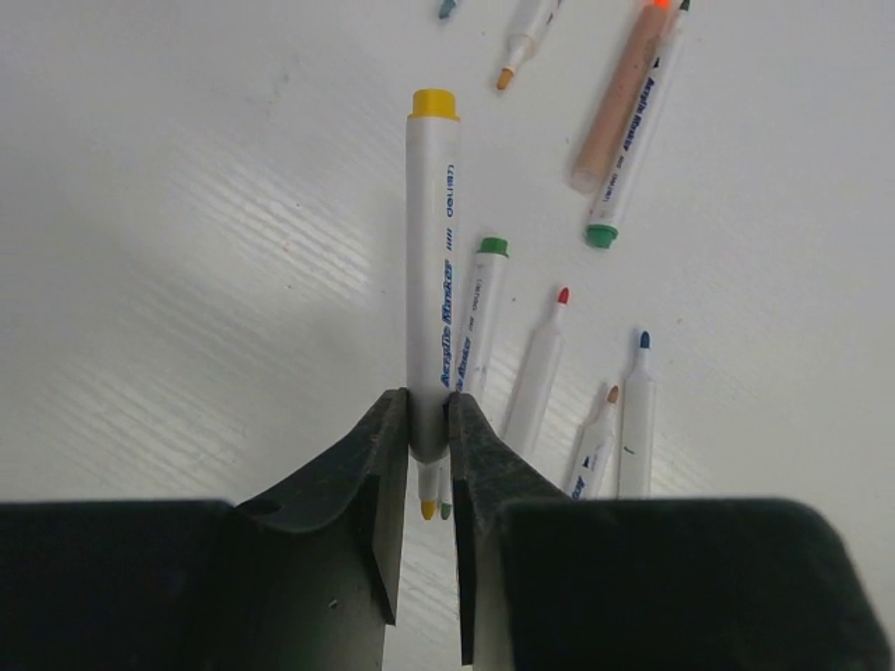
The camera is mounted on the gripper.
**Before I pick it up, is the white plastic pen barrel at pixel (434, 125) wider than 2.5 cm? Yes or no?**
No

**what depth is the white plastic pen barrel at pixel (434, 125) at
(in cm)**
13 cm

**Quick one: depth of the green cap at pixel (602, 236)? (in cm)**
22 cm

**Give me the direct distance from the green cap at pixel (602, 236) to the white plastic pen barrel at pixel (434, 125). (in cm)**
12 cm

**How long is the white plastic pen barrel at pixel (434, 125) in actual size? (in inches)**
4 in

